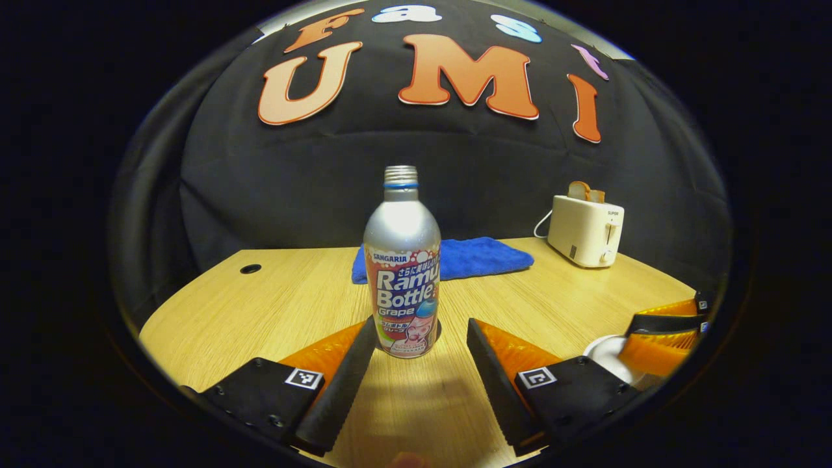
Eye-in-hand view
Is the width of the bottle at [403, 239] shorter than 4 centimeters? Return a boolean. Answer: False
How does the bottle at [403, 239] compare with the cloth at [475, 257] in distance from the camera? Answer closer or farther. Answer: closer
